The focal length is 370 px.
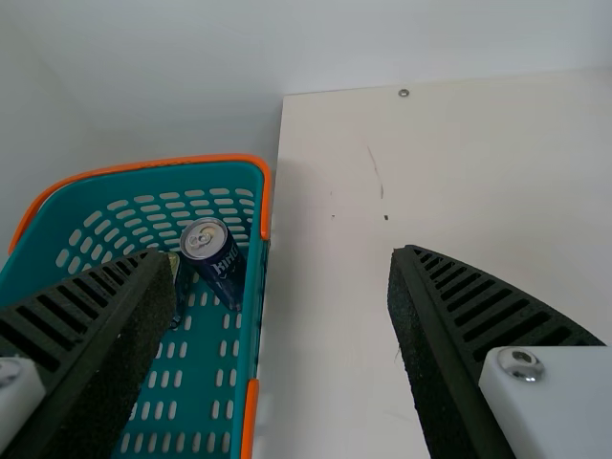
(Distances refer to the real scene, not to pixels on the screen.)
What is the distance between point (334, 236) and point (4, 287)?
0.33 meters

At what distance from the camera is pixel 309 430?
30.7cm

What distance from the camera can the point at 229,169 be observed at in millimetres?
434

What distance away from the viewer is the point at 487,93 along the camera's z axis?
48.9 cm

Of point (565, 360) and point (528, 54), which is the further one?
point (528, 54)

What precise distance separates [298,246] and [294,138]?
0.541 ft

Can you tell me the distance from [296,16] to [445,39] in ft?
0.62

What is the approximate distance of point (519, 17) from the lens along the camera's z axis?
1.447 ft

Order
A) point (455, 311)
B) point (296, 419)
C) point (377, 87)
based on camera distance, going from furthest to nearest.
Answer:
point (377, 87) > point (296, 419) > point (455, 311)

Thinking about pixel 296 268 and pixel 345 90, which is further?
pixel 345 90

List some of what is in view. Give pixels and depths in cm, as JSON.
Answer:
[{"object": "dark can", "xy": [218, 269], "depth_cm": 41.3}, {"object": "teal basket", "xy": [251, 297], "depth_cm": 30.9}]

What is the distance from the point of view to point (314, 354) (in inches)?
13.38

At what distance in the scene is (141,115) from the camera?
0.59 metres

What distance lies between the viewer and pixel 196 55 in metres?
0.50

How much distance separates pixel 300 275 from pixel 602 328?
27.2 cm

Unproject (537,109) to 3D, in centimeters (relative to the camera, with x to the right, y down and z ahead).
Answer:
(29.0, -14.3, 46.2)

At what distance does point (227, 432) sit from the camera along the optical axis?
0.44 m

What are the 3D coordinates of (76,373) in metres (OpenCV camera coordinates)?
(-0.044, 0.029, 0.071)
